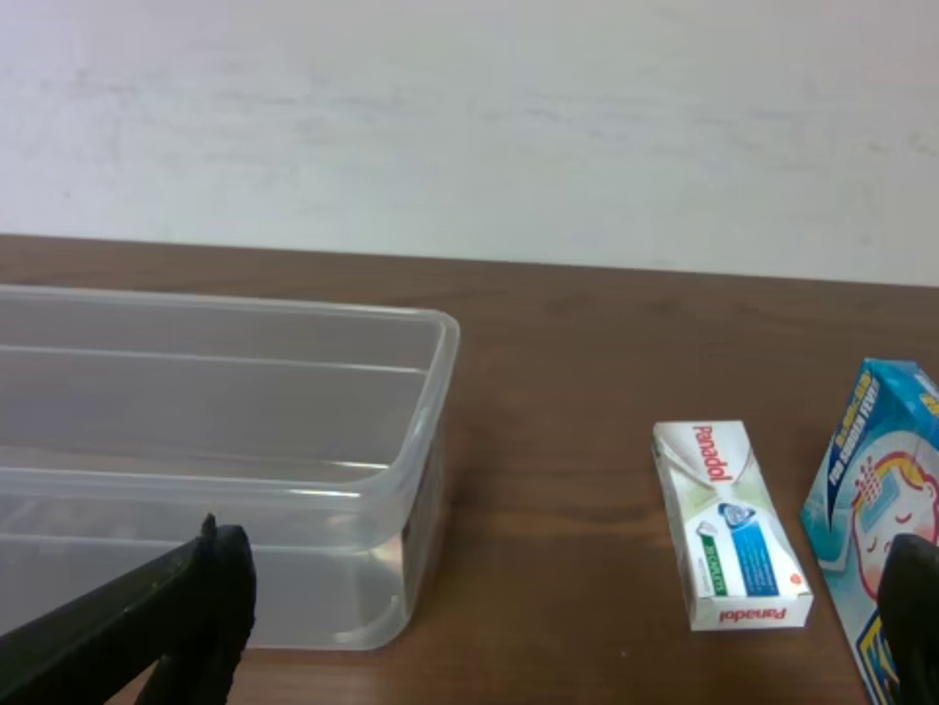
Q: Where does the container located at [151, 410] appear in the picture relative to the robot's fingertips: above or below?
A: above
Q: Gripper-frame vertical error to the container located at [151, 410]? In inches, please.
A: 3.9 inches down
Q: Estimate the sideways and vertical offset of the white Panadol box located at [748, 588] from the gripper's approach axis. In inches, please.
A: 3.0 inches to the right / 5.3 inches down
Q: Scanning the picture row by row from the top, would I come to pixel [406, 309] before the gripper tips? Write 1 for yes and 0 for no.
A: 1
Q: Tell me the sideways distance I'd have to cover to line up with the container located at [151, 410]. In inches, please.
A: 8.8 inches to the left
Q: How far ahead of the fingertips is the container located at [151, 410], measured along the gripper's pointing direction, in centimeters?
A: 22.1 centimeters
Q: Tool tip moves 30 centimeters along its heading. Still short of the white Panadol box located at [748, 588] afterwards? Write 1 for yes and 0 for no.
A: 0
